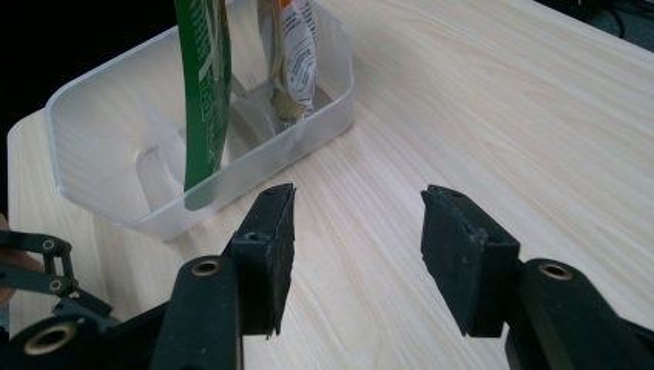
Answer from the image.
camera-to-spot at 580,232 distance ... 9 inches.
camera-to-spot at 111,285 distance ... 11 inches.
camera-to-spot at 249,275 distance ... 3 inches.
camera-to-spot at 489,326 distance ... 3 inches.
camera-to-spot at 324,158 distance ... 12 inches.
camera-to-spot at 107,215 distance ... 10 inches.
